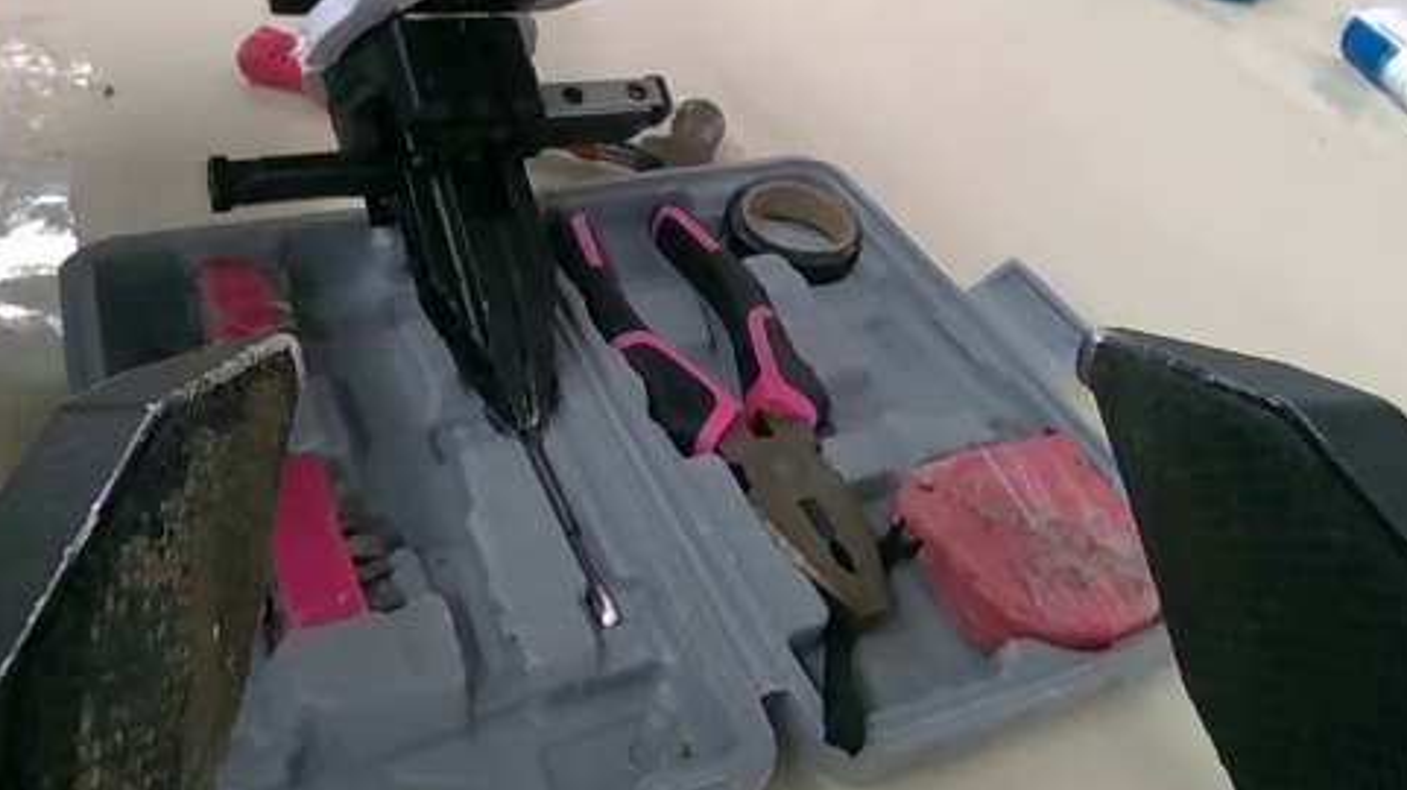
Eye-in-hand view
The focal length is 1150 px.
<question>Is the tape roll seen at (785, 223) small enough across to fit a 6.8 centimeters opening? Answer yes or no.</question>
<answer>yes</answer>
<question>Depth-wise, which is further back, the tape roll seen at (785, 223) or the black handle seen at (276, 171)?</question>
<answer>Given the tape roll seen at (785, 223) and the black handle seen at (276, 171), the farther one from the lens is the tape roll.</answer>
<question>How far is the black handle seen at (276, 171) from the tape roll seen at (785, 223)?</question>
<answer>The black handle seen at (276, 171) and the tape roll seen at (785, 223) are 6.1 inches apart.</answer>
